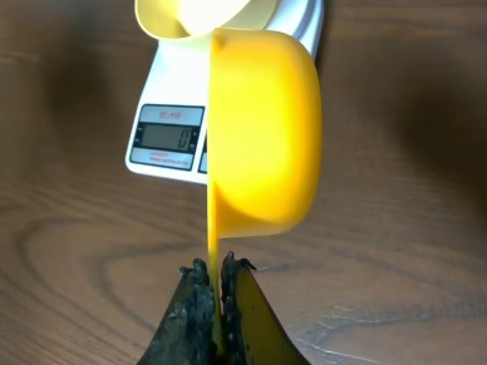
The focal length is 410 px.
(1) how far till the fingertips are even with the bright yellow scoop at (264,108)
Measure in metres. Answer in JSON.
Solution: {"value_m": 0.021}
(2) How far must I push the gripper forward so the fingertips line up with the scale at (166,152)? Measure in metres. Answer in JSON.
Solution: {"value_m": 0.244}
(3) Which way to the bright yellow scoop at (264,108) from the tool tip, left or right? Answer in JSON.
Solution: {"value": "right"}
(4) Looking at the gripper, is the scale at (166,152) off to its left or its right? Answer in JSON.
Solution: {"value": "left"}
